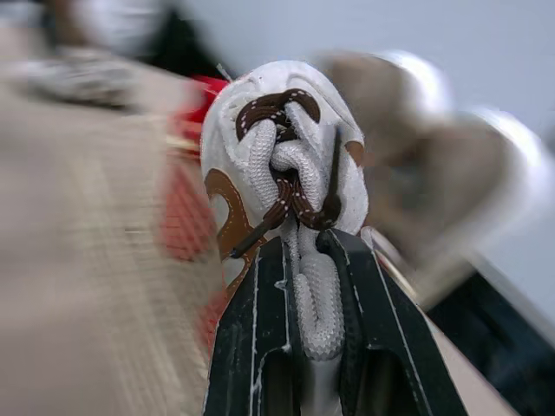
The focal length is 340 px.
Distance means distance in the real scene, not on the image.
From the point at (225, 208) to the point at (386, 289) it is 6.2 cm.
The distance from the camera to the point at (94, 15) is 82.4 cm.
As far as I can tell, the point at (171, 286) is 34.0 cm from the camera.
